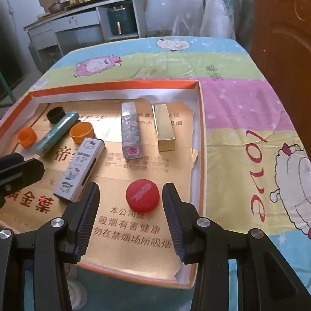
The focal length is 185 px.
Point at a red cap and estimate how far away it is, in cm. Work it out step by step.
Position in the image: (143, 194)
Endpoints: (139, 179), (145, 212)
Size in pixels = √((145 − 139)² + (212 − 179)²) = 34 px
Actual size ≈ 3.0 cm
Depth = focal length × actual size ÷ size in pixels = 185 × 3.0 ÷ 34 = 16.3 cm
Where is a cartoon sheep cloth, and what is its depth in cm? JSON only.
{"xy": [255, 120], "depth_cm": 20.5}
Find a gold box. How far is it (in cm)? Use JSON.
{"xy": [165, 129], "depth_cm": 19.4}
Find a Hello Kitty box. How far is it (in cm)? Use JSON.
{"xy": [80, 170], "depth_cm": 18.2}
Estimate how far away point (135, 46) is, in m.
0.45
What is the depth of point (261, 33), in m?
0.58
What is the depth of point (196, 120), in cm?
21.0
